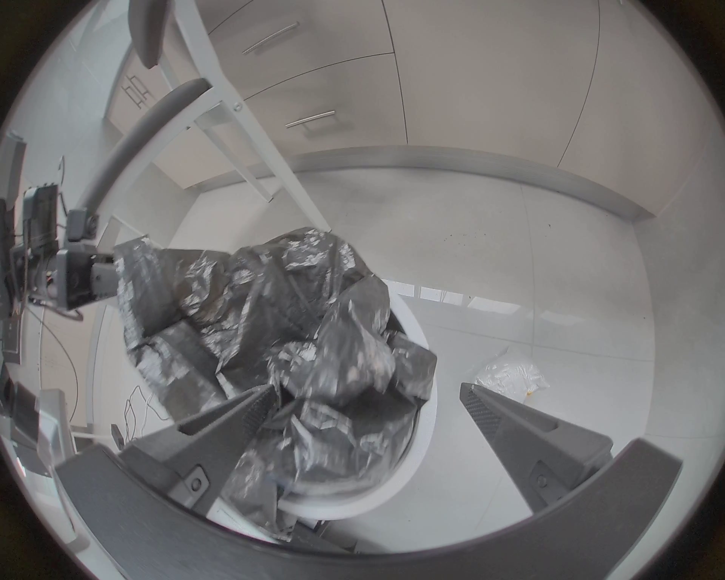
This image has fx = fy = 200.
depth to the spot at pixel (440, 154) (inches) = 17.8
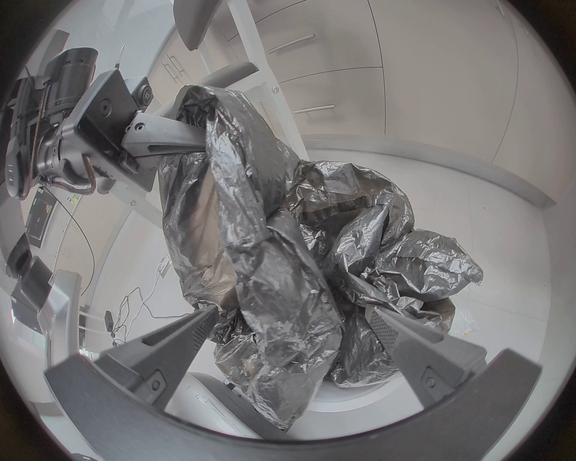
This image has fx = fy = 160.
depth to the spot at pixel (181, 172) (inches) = 3.5
